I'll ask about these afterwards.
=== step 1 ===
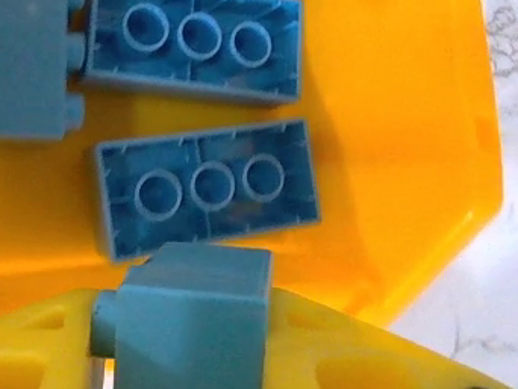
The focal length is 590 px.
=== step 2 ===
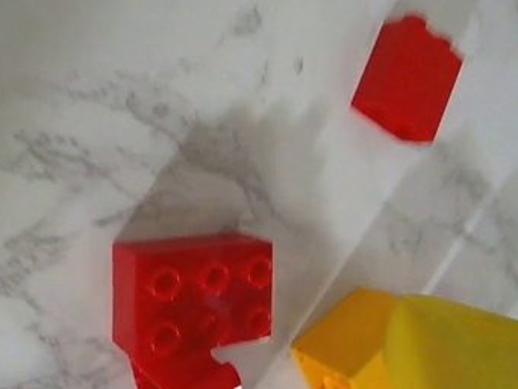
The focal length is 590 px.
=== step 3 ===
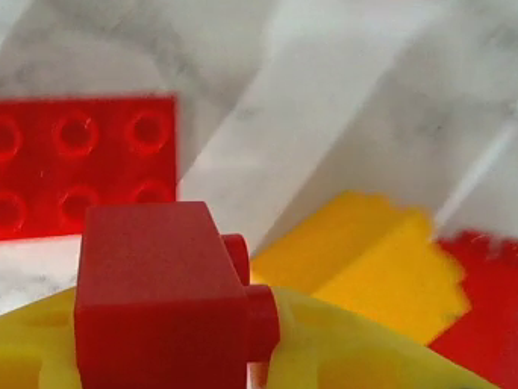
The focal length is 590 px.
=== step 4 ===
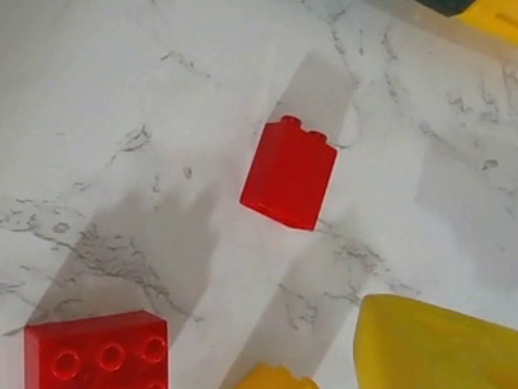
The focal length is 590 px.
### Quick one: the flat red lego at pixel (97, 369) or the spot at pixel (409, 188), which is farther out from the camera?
The spot at pixel (409, 188) is more distant.

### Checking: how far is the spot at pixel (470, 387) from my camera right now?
Looks like 7.0 centimetres.

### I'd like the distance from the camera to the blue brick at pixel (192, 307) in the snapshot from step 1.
About 7.1 centimetres.

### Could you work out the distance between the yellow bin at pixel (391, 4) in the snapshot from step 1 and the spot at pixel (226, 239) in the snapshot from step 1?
Straight line: 7.6 centimetres.

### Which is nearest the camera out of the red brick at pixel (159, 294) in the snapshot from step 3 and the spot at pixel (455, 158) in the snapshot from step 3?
Closer: the red brick at pixel (159, 294) in the snapshot from step 3

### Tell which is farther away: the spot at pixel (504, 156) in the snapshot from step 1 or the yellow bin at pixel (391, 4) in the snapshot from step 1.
The spot at pixel (504, 156) in the snapshot from step 1 is the farther one.

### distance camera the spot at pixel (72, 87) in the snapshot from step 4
Approximately 21.0 centimetres.

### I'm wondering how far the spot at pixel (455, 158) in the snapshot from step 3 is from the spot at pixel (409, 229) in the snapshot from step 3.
Approximately 5.1 centimetres.

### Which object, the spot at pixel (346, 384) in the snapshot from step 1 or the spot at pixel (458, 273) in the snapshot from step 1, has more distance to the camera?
My answer is the spot at pixel (458, 273) in the snapshot from step 1.

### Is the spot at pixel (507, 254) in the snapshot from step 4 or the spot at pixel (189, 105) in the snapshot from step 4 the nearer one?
the spot at pixel (189, 105) in the snapshot from step 4

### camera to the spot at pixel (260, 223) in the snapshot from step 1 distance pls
The spot at pixel (260, 223) in the snapshot from step 1 sits about 17.5 centimetres away.

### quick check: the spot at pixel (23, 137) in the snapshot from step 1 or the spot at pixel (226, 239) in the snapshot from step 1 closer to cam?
The closer one is the spot at pixel (23, 137) in the snapshot from step 1.

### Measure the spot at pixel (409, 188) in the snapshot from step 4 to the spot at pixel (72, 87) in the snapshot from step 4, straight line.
About 18.8 centimetres.

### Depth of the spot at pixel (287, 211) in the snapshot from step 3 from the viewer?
Its depth is about 17.2 centimetres.

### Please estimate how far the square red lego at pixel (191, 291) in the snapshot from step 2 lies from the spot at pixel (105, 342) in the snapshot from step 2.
3.5 centimetres

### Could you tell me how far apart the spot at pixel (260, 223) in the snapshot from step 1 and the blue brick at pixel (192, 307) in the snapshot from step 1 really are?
It comes to 10.4 centimetres.

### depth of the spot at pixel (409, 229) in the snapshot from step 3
Looks like 15.1 centimetres.

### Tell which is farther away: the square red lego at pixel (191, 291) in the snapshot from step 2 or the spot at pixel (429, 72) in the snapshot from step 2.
The spot at pixel (429, 72) in the snapshot from step 2, it's more distant.

